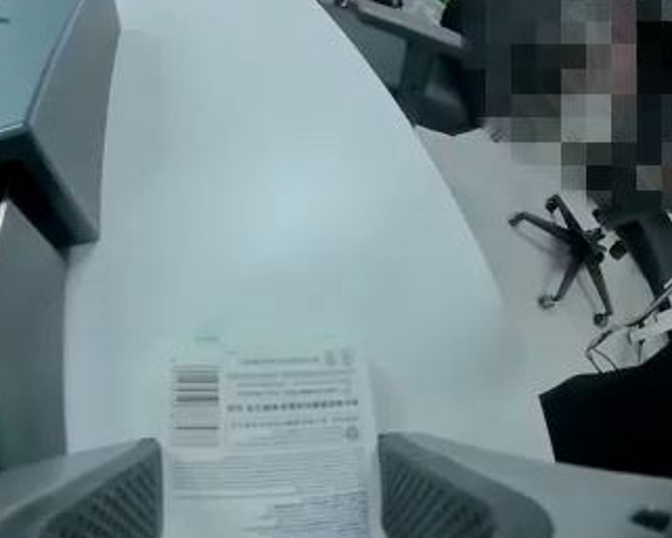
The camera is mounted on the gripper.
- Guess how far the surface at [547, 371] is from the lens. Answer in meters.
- 1.180 m.
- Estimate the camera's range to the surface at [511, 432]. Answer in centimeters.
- 13.3 cm.
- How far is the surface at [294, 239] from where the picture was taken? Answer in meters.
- 0.147 m.
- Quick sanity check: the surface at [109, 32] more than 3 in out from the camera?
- Yes.
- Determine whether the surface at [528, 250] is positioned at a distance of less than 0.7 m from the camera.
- No.
